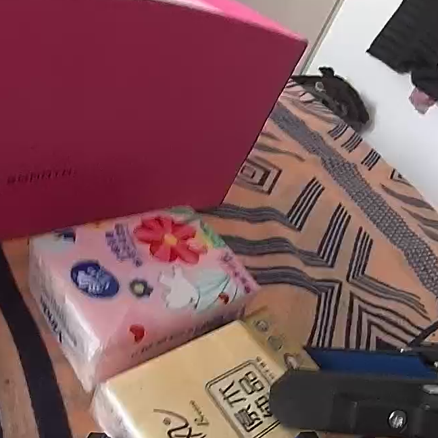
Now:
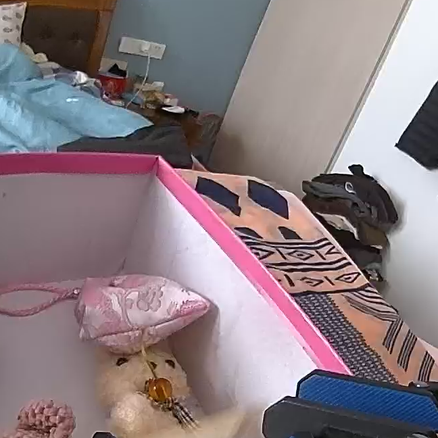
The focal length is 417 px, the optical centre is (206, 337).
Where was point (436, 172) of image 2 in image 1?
[407, 75]
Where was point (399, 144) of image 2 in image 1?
[370, 50]
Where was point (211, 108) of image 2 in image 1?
hidden
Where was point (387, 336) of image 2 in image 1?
[331, 131]
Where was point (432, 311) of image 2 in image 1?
hidden
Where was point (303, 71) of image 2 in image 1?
out of view
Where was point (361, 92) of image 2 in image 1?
[333, 4]
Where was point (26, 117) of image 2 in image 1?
hidden
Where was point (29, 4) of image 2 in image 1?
out of view
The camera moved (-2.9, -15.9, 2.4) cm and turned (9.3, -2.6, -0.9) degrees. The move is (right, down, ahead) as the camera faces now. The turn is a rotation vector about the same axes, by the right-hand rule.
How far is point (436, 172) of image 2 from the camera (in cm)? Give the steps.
Match in image 1: (407, 75)
Lens distortion: too large to triangulate
Depth by eye ≈ 132.2 cm
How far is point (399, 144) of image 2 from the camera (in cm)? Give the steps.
Match in image 1: (370, 50)
Lens distortion: too large to triangulate
Depth by eye ≈ 139.8 cm
